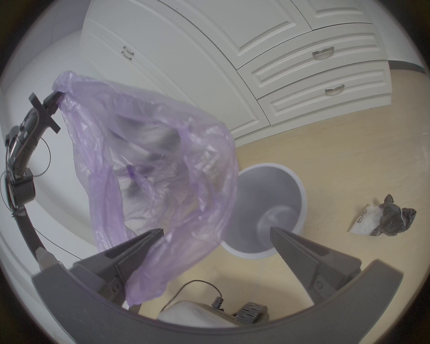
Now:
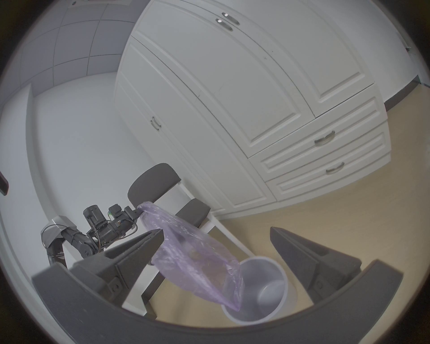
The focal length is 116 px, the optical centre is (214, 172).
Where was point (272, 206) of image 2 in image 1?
[265, 132]
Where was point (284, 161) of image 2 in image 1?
[278, 73]
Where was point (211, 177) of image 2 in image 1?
[195, 100]
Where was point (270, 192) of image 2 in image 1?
[263, 114]
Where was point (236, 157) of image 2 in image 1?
[222, 70]
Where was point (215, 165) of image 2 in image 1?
[199, 84]
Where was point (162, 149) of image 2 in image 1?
[137, 81]
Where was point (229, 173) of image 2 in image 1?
[215, 92]
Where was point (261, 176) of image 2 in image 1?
[252, 92]
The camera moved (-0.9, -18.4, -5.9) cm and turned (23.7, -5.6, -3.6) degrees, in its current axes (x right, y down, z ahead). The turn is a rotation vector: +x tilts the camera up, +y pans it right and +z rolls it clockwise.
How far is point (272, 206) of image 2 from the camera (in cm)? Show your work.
Match in image 1: (265, 132)
Lens distortion: too large to triangulate
Depth ≈ 76.4 cm
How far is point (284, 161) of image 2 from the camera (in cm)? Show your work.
Match in image 1: (278, 73)
Lens distortion: too large to triangulate
Depth ≈ 55.4 cm
